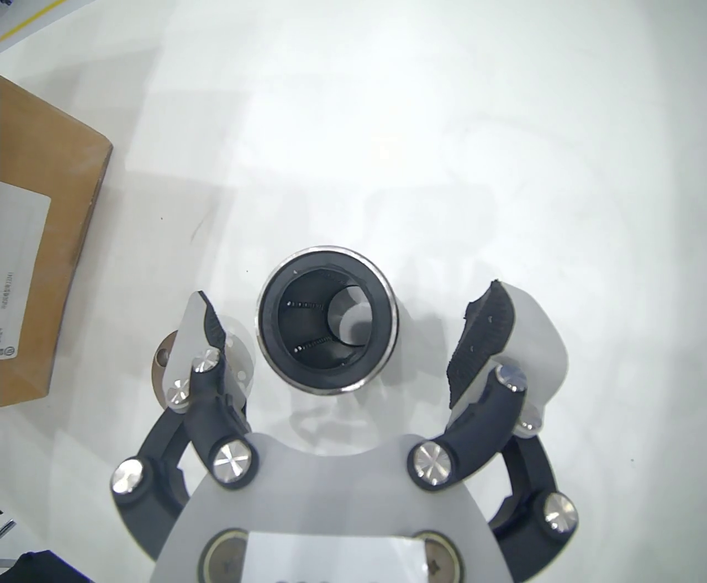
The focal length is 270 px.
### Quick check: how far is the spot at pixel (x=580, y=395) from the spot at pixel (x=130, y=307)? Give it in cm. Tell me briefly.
Close to 30 cm.

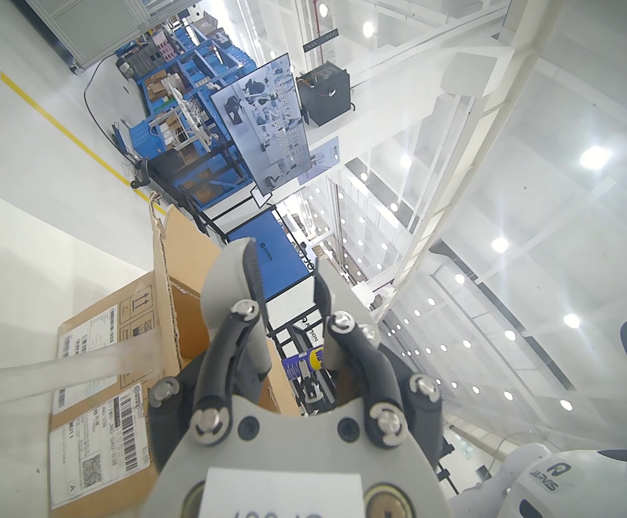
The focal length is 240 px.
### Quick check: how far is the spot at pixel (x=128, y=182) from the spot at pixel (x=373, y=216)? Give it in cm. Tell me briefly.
Close to 567 cm.

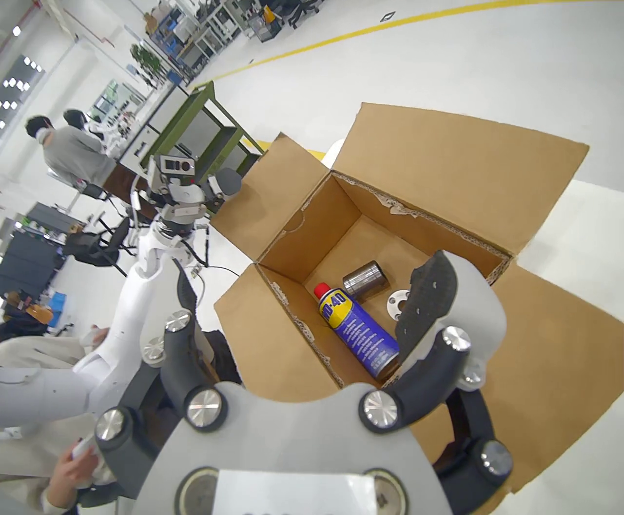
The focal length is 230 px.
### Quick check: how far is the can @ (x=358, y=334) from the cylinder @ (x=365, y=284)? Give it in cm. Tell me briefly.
Close to 9 cm.

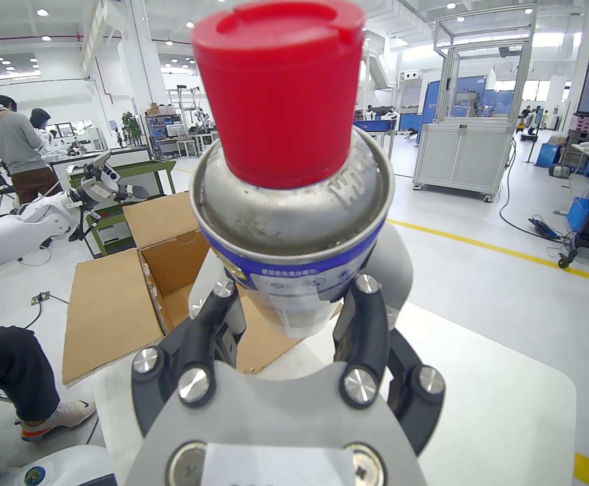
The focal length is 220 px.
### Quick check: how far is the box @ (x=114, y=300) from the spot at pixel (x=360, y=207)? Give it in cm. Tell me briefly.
Close to 44 cm.

